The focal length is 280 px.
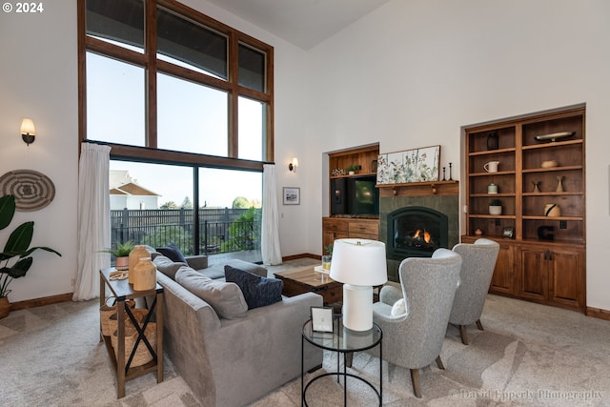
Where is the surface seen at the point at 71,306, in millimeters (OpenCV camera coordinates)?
(-3220, 1422, 3838)

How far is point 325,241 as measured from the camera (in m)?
6.76

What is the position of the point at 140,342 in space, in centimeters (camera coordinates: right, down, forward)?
(-133, 113, 225)

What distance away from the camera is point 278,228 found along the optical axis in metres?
6.58

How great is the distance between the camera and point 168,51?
5160mm

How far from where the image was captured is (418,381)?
2066mm

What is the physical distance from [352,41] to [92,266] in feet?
21.5

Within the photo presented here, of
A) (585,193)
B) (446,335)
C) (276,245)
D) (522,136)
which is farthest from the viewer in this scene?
(276,245)

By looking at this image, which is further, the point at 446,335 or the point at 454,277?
the point at 446,335

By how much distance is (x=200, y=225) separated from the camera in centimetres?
550

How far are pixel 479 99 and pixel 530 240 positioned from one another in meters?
2.26

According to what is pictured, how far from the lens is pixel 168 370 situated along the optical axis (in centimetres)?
237

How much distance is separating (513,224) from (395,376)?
3.59m

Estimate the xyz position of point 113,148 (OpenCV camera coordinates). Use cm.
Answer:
(-303, -88, 440)

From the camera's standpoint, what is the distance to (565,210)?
3.98 m

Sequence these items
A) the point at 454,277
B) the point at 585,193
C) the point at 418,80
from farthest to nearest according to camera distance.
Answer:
the point at 418,80 > the point at 585,193 > the point at 454,277

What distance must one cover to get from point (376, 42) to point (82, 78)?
5307 mm

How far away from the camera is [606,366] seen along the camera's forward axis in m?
2.39

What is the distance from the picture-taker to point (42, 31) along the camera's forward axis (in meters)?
3.88

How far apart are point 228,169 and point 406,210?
12.2 ft

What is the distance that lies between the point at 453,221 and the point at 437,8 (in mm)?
3739

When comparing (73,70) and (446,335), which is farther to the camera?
(73,70)

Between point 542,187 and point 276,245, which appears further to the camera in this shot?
point 276,245
